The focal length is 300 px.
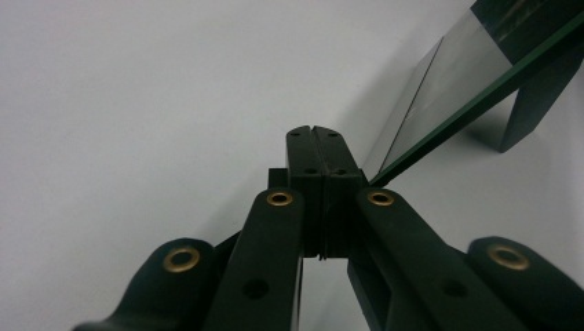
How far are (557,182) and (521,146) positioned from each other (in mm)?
31

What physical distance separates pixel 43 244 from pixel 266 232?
104mm

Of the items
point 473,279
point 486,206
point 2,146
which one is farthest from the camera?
point 486,206

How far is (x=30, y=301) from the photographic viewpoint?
0.335 feet

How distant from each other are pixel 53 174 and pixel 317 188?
12.5 centimetres

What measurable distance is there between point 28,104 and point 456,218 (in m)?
0.23

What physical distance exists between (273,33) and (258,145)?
0.12 meters

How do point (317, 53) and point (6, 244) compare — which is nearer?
point (6, 244)

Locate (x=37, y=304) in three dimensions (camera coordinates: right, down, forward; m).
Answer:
(-0.087, 0.047, 0.102)

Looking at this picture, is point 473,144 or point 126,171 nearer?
point 126,171

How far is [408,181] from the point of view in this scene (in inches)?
6.57

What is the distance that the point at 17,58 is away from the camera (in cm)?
17.4

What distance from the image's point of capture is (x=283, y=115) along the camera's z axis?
18.3 cm

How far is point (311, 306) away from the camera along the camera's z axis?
11.7 centimetres

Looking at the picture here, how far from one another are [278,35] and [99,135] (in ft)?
0.51

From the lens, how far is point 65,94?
163 mm

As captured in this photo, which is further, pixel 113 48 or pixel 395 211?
pixel 113 48

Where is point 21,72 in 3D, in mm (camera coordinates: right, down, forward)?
(-153, -53, 168)

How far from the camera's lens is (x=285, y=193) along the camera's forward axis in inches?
3.00

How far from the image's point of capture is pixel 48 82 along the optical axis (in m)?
0.17

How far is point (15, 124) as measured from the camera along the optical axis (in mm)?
145

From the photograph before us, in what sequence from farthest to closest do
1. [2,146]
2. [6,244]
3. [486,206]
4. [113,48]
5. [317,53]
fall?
[317,53]
[113,48]
[486,206]
[2,146]
[6,244]

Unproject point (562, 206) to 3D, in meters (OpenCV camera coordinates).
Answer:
(0.160, 0.024, 0.176)
